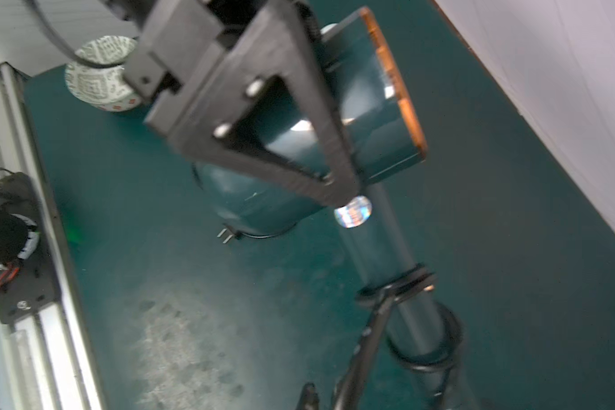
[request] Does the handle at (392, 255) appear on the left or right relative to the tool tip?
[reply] Right
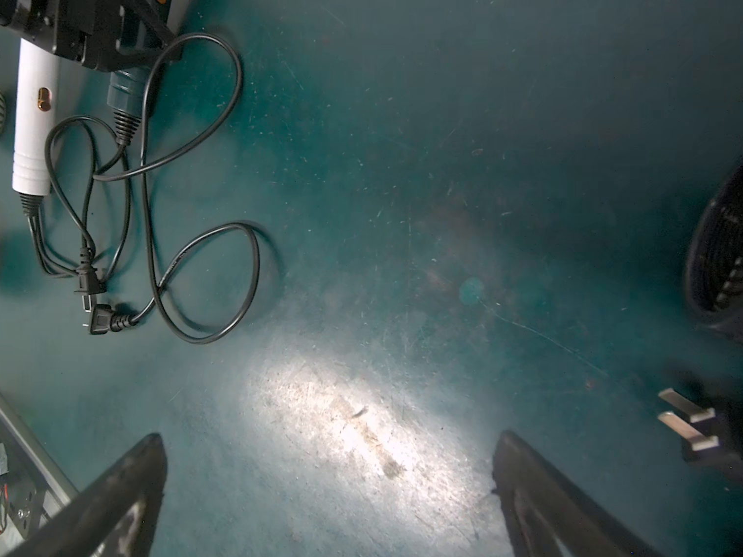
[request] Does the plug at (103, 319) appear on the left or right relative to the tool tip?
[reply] Left
